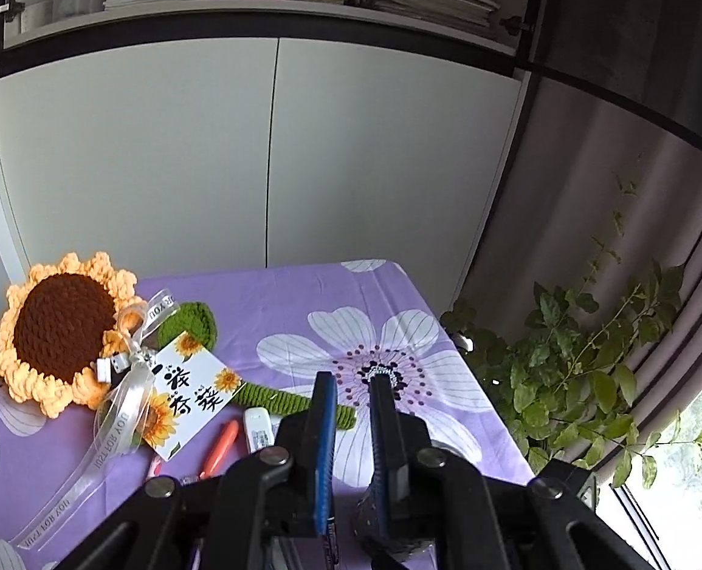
Could you check if the spot at column 526, row 378 is closer to the camera than 200 millimetres?
no

Range to the spot at column 80, row 385? No need to be exact. Don't use digits.
two hundred seventy-eight millimetres

From the camera, how far is the spot at column 358, row 498? No need to be exact. Don't use digits.
two hundred eighty-one millimetres

Looking at this photo, what's the depth of the spot at column 276, row 0? No need to be exact. Don't use digits.
four hundred fifty-three millimetres

Looking at this photo, what's the depth of the spot at column 107, row 295? No need to be exact. Don't use digits.
three hundred forty-two millimetres

How far off is the spot at column 634, row 249 from whoever took this picture? No need to be exact. Don't use digits.
five hundred forty-six millimetres

Say the depth of the spot at column 563, row 36. No need to be exact. Don't use digits.
five hundred thirty-seven millimetres

Distance from the spot at column 526, row 378 to the spot at column 80, row 385? No need to be exact. Don't use digits.
six hundred ten millimetres

